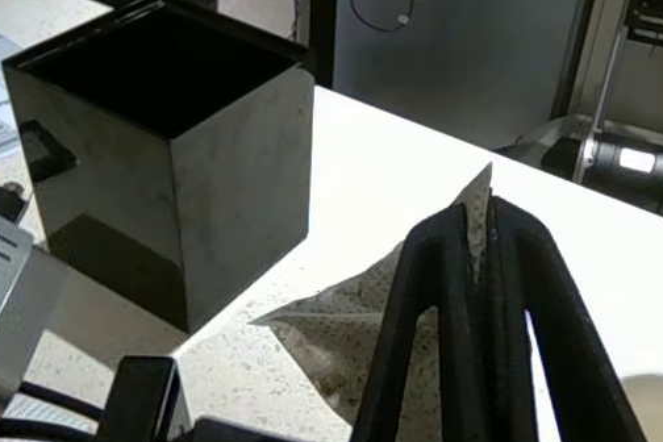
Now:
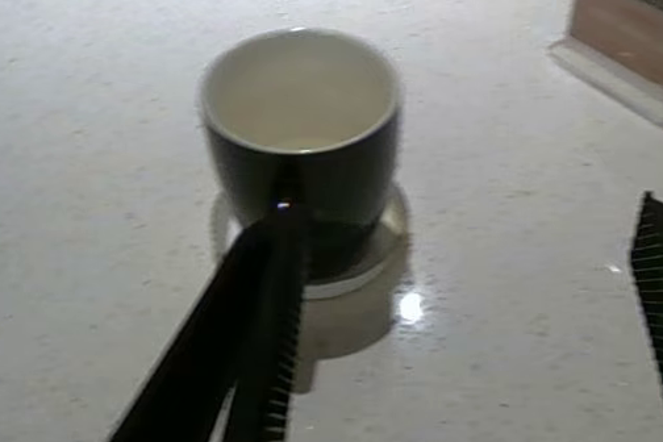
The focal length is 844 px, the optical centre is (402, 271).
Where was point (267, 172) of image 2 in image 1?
out of view
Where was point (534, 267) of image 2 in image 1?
out of view
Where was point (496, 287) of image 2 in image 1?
out of view
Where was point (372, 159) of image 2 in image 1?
out of view
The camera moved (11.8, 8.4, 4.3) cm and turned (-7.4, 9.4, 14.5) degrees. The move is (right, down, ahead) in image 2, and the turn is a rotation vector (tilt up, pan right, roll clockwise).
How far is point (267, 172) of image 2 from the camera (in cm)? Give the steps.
Match in image 1: out of view, so can't triangulate
Estimated depth ≈ 35.7 cm
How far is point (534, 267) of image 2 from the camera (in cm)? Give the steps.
Match in image 1: out of view, so can't triangulate
Estimated depth ≈ 43.2 cm
